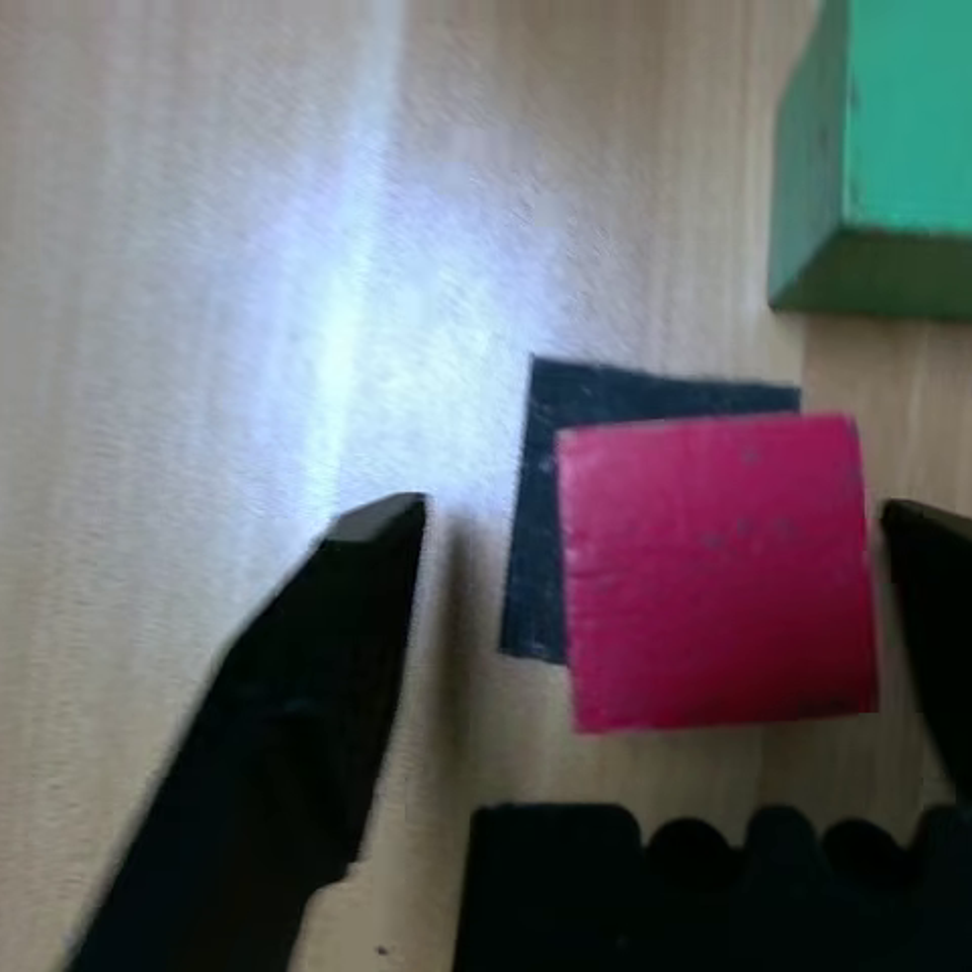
From the camera, how far is the small plain matte green cube, in meters? Answer: 0.109 m.
Across, is the red block bigger than 0.053 m? Answer: No.
How far does the red block lie from the point of view of this shot, in meters? Answer: 0.107 m.
